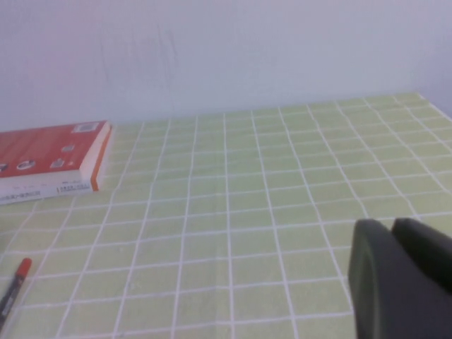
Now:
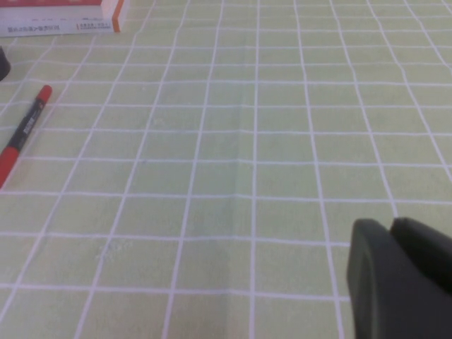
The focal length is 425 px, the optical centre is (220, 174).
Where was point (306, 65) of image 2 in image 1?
[273, 208]
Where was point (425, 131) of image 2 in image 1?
hidden
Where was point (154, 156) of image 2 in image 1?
[132, 327]
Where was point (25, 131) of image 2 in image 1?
[4, 312]
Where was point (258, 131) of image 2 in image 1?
[233, 286]
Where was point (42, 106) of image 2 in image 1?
[21, 281]
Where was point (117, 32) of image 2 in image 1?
[96, 190]
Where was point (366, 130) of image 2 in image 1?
[336, 275]
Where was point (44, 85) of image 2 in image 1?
[24, 258]
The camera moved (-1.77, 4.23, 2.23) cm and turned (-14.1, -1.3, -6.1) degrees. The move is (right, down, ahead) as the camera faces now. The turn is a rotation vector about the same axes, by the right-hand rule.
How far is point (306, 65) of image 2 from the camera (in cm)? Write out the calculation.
Same point in image 1: (273, 208)
Lens distortion: small
Corrected for the turn = (273, 208) rotated by (14.1, 1.3, 6.1) degrees = (285, 109)
Shift in y = 109 - 65 = 44 px
Pixels from centre = 109 - 174 = -65 px
Depth = (focal length * move down - pixels from centre * move ahead) / shift = (425 * 4.23 - (-65) * 2.23) / 44 = (1797.75 - (-144.95)) / 44 = 1942.7 / 44 = 44.2 cm
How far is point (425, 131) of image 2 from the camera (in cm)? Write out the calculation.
Same point in image 1: hidden, so can't triangulate
Depth by eye ≈ 36.0 cm
